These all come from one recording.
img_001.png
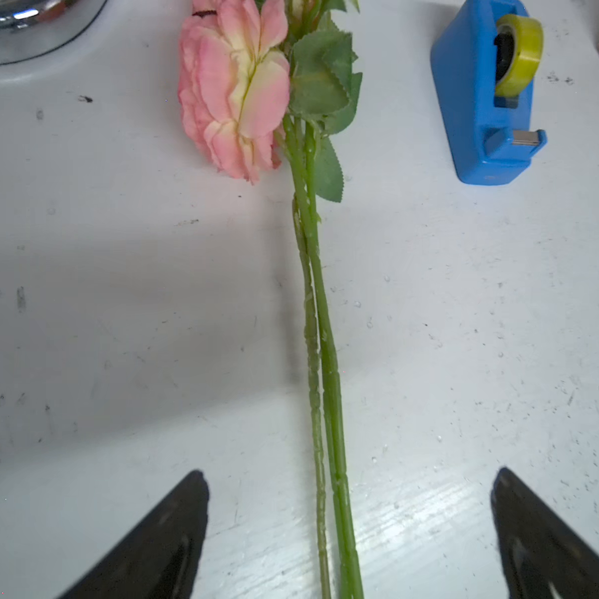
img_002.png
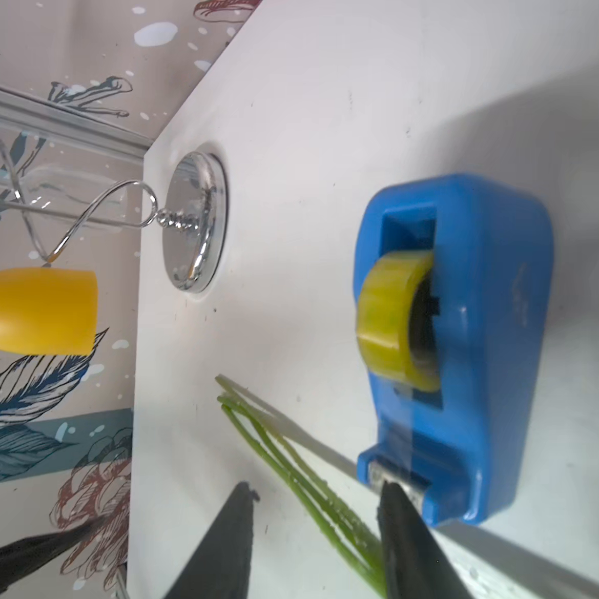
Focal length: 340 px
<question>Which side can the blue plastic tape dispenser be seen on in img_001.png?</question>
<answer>right</answer>
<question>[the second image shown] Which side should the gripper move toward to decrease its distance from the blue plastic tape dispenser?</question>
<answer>right</answer>
